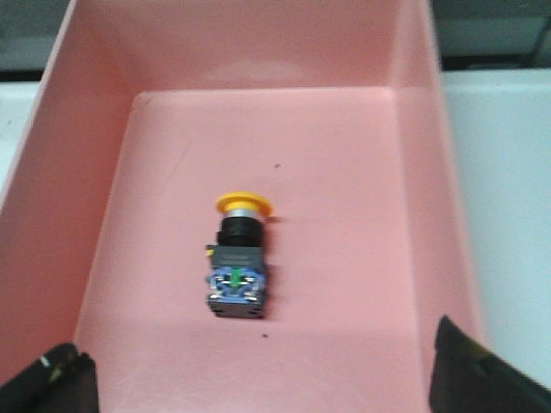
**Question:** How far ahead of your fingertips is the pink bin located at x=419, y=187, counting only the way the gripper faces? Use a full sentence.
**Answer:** The forward offset of the pink bin located at x=419, y=187 from the gripper's fingertips along the gripper's axis is 209 millimetres.

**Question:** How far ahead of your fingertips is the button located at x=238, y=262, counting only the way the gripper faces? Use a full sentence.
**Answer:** The forward offset of the button located at x=238, y=262 from the gripper's fingertips along the gripper's axis is 196 millimetres.

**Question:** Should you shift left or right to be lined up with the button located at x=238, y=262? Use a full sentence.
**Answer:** To center on the button located at x=238, y=262, the arm must translate left.

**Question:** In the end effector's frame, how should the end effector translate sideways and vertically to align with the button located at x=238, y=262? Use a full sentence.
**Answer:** To center the button located at x=238, y=262 on the tool axis, the gripper moves 12 millimetres to the left and 56 millimetres down.

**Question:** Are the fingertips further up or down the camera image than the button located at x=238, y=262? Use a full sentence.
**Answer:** The fingertips are further down in the camera image.

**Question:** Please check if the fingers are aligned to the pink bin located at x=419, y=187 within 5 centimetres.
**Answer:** no

